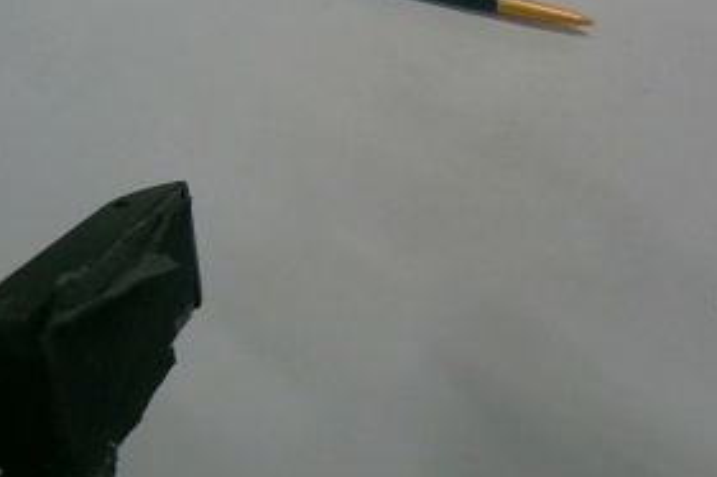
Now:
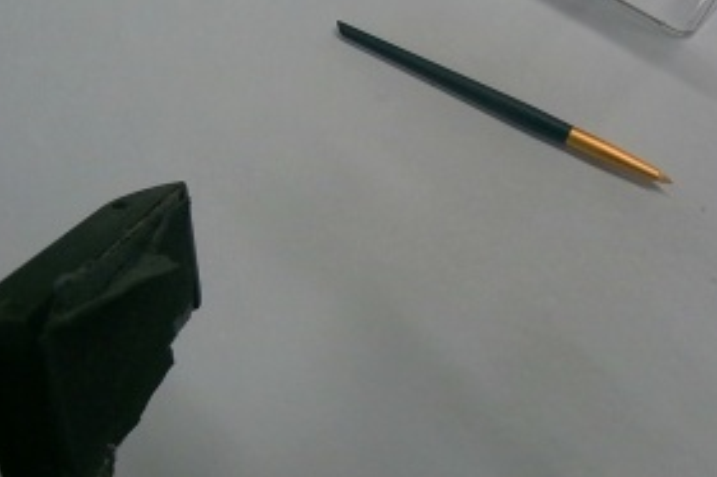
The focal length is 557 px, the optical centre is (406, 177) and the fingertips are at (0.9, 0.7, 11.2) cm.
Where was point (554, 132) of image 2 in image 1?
[484, 3]
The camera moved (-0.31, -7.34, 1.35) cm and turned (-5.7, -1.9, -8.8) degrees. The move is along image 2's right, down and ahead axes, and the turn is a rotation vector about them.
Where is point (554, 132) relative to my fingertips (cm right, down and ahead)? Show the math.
Same point in image 1: (484, 3)
Lens distortion: small
With the camera's turn undone = (484, 3) rotated by (5.7, 1.9, 8.8) degrees = (537, -45)
Shift in y = -45 - 132 = -177 px
Pixels from centre = -45 - 177 = -222 px
Depth = (focal length × move down - pixels from centre × move ahead) / shift = (557 × (-7.34) - (-222) × 1.35) / (-177) = (-4088.38 - (-299.7)) / (-177) = -3788.68 / (-177) = 21.4 cm
Right of the camera = (x - centre x) × depth / focal length = (554 - 406) × 21.4 / 557 = 5.7 cm
Down from the camera = (y - centre y) × depth / focal length = (132 - 177) × 21.4 / 557 = -1.7 cm
From the fingertips = (right, down, depth) - fingertips = (5.7, -1.7, 21.4) - (0.9, 0.7, 11.2) = (4.8, -2.4, 10.2) cm
Between the fingers? no
